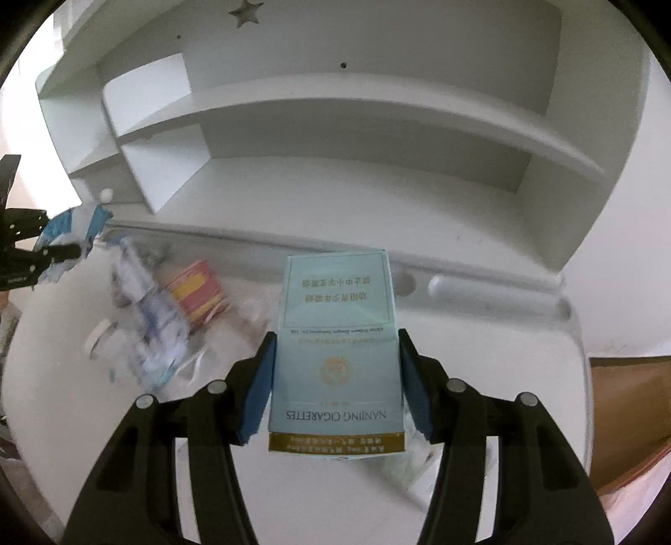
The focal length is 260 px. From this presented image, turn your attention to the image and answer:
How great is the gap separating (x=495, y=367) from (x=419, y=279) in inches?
3.52

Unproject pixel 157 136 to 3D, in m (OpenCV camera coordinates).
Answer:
(-0.231, -0.183, 0.234)

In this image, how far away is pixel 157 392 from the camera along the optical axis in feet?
0.422

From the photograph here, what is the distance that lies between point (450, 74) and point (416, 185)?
149 millimetres

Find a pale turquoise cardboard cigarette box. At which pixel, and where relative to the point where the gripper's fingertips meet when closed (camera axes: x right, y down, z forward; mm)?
(338,348), offset (-1, -3, -9)

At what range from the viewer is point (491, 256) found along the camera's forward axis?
204mm

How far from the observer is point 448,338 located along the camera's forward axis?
164 mm

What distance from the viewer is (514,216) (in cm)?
23.9

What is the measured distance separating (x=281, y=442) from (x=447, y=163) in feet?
1.150

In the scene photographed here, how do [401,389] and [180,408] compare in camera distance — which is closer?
[180,408]

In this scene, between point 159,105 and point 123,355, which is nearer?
point 123,355

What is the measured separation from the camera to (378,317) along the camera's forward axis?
5.10 inches

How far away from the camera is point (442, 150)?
0.952ft

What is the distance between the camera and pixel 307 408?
0.345ft

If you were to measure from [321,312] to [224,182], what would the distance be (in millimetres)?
246

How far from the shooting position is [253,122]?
0.307 metres

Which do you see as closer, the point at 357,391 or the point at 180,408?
the point at 180,408

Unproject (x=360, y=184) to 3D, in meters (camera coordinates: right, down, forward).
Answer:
(0.026, -0.102, 0.268)
